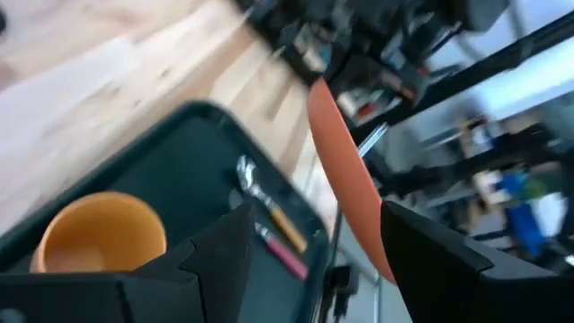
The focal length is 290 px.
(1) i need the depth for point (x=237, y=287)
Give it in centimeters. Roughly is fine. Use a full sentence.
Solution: Measured from the camera, point (x=237, y=287) is 8 centimeters away.
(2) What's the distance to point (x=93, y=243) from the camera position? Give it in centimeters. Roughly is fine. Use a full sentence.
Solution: In this image, the depth of point (x=93, y=243) is roughly 27 centimeters.
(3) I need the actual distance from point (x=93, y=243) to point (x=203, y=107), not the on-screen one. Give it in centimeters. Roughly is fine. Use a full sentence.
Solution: As the crow flies, point (x=93, y=243) to point (x=203, y=107) is 24 centimeters.
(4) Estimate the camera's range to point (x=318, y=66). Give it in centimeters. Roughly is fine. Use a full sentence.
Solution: From the viewpoint of this photo, point (x=318, y=66) is 82 centimeters away.
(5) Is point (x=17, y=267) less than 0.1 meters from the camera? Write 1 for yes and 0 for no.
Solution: 0
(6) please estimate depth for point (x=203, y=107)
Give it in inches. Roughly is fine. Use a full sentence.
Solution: In camera coordinates, point (x=203, y=107) has a depth of 18 inches.
